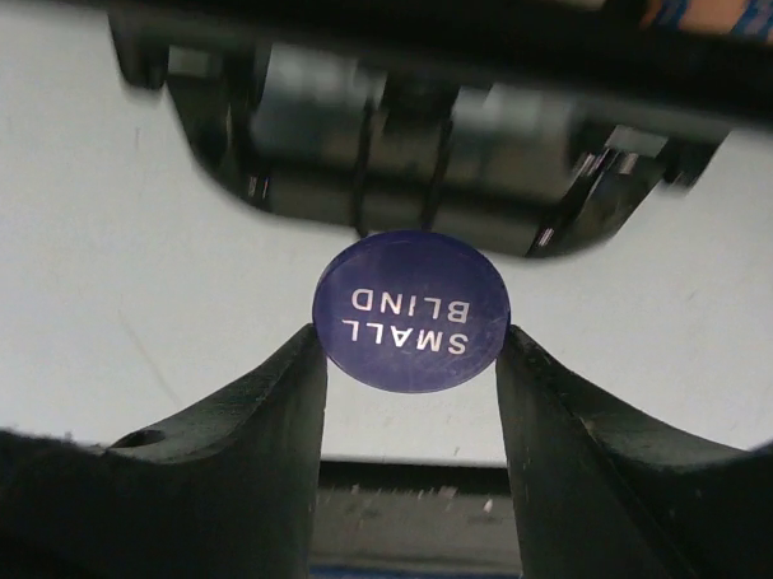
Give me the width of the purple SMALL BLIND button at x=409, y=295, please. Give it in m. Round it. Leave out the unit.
0.05
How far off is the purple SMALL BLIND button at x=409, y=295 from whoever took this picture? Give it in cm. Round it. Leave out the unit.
13
